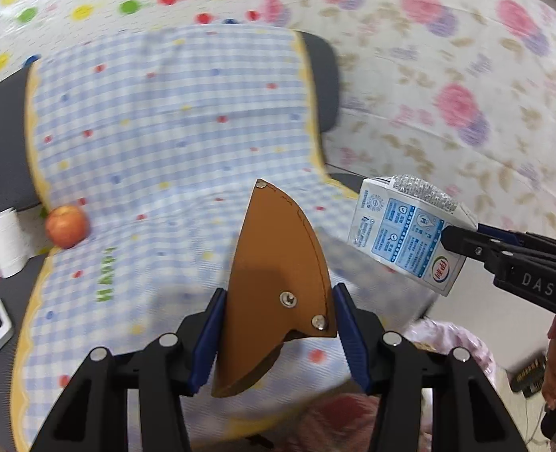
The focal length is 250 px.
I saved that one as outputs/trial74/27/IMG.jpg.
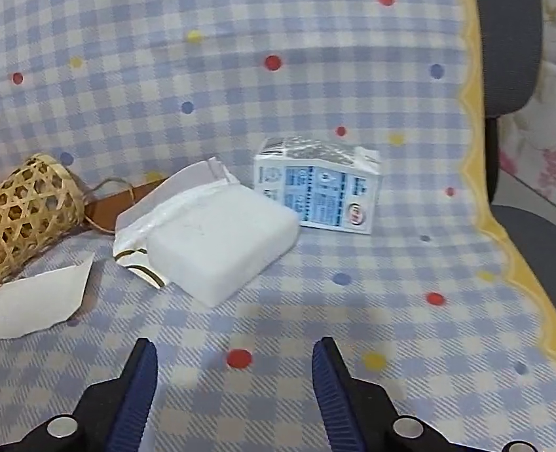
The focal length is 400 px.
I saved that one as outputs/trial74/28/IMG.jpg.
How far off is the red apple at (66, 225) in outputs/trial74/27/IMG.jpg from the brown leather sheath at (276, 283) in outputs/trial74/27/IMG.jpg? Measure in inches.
It's about 15 inches.

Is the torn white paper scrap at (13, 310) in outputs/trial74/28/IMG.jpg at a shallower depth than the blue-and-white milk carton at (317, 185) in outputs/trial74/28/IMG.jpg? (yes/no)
Yes

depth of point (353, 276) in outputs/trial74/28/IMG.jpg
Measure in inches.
It's about 12 inches away.

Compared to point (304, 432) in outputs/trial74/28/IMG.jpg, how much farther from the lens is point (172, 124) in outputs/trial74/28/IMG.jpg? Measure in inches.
That's about 7 inches.

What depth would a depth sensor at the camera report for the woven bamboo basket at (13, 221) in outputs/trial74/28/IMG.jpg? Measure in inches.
It's 12 inches away.

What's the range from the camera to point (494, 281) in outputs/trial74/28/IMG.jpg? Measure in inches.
Estimated at 11 inches.

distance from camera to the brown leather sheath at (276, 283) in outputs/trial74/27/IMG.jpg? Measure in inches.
Approximately 5 inches.

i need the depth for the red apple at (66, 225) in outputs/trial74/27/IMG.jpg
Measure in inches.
11 inches or so.

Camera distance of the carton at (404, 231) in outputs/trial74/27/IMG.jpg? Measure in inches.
That's 8 inches.

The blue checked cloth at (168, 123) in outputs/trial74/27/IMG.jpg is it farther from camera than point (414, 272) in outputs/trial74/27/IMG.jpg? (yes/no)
Yes

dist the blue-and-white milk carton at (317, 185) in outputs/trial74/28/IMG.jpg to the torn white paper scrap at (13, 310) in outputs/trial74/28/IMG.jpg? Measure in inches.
Straight line: 11 inches.

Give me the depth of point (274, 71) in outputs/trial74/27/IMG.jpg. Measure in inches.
It's about 17 inches away.

